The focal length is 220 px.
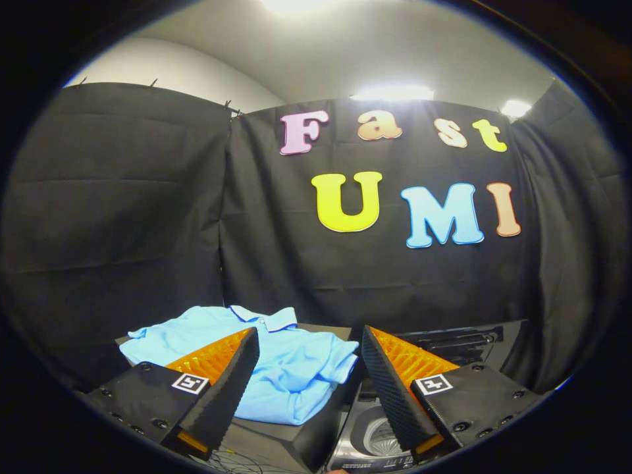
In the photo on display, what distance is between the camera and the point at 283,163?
1048 mm

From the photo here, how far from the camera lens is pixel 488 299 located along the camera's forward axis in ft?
2.373

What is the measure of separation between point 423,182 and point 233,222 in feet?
3.046

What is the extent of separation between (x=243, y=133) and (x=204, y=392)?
1.340m

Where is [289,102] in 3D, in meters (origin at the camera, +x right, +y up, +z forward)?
(-0.363, 2.116, 2.380)

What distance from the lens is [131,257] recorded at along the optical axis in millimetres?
577

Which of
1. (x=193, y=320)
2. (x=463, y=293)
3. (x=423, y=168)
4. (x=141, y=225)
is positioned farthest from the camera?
(x=423, y=168)

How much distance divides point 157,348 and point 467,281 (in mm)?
1075

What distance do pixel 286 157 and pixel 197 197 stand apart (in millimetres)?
506

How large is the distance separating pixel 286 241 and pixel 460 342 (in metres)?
0.842

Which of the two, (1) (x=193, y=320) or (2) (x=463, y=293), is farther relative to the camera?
(2) (x=463, y=293)

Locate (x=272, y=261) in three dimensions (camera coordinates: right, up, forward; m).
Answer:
(-0.201, -0.131, 0.984)

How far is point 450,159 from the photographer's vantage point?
850 mm

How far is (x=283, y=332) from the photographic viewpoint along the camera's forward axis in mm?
337

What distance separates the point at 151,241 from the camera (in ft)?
2.180

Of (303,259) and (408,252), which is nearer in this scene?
(408,252)

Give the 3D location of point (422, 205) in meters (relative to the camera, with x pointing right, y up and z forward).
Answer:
(0.472, 0.164, 0.871)

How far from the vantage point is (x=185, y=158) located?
32.51 inches

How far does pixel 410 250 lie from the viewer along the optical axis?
87.0cm

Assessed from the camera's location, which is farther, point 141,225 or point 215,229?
point 215,229

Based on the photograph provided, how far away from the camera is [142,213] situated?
0.633 metres

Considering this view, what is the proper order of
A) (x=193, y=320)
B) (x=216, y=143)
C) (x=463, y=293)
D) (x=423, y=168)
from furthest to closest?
1. (x=216, y=143)
2. (x=423, y=168)
3. (x=463, y=293)
4. (x=193, y=320)

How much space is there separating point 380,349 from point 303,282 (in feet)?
2.891
